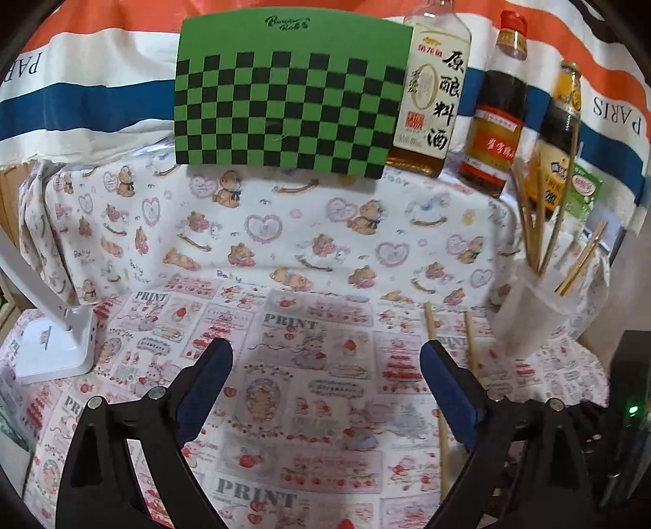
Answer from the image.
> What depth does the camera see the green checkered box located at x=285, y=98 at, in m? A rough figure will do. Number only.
0.14
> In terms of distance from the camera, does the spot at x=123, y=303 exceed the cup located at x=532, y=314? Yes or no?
yes
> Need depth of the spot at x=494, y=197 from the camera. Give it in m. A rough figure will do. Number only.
0.24
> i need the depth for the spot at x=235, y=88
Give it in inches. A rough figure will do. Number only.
5
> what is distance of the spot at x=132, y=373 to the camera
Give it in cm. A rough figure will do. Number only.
16
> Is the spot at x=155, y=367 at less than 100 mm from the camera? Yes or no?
no
